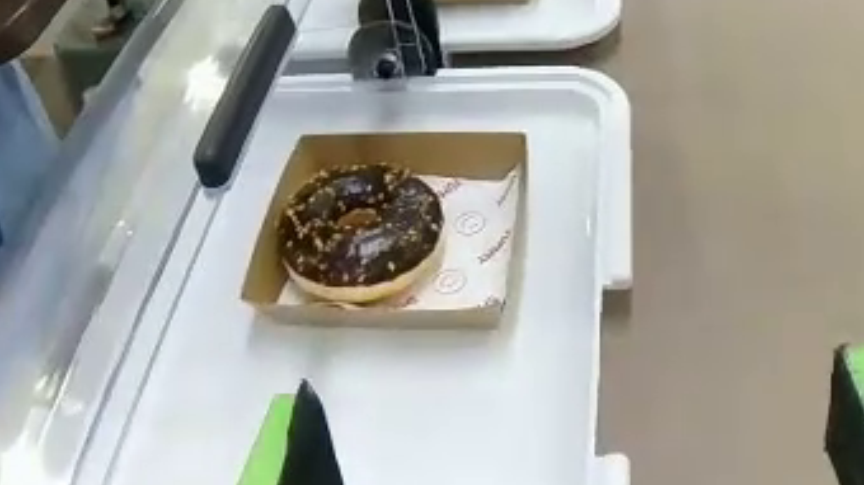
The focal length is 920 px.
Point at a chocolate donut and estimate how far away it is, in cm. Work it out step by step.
Location: (359, 229)
Edges: (278, 232), (440, 232)
Span in the image = 440 - 278 = 162 px
True span ~ 9.0 cm
Depth = focal length * true span / span in the image = 920 * 9.0 / 162 = 51.1 cm
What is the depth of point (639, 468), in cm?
40.7
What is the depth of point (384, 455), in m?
0.420
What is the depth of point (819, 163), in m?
0.544
